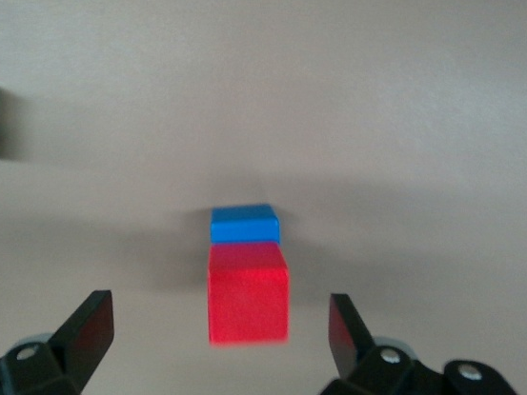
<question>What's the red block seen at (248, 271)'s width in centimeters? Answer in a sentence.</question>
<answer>The width across the red block seen at (248, 271) works out to 4.7 centimetres.</answer>
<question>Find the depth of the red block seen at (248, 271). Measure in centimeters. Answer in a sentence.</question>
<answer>The red block seen at (248, 271) sits 21.5 centimetres from the camera.</answer>
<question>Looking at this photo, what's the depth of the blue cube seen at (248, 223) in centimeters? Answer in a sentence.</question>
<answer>Along the camera's viewing axis, the blue cube seen at (248, 223) is 26.4 centimetres out.</answer>
